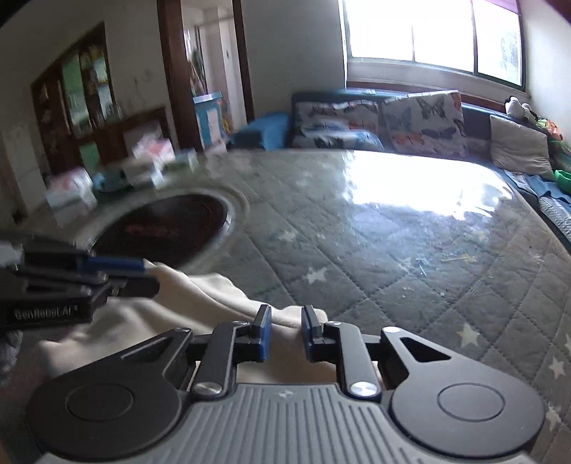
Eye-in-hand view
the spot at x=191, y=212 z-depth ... 37.9 cm
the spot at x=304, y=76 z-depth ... 177.3 cm
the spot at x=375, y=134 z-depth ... 166.7 cm
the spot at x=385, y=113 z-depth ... 161.4 cm
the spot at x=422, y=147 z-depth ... 154.8 cm
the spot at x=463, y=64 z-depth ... 176.0 cm
